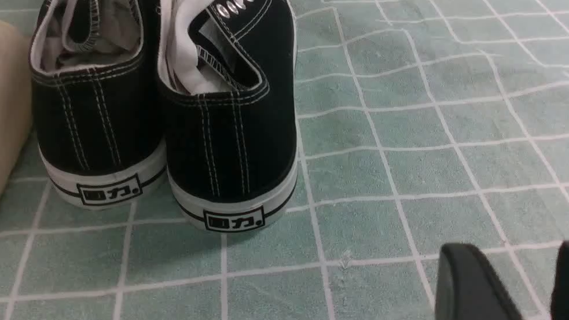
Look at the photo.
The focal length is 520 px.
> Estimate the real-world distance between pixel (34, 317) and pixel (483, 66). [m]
I get 0.315m.
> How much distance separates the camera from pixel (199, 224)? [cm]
The depth is 28.4cm.
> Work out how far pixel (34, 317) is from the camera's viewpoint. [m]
The depth is 0.262m.
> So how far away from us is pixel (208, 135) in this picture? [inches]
Somewhere near 9.3in.
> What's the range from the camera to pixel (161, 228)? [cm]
Depth: 29.4cm.
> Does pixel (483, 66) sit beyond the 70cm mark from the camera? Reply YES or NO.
NO
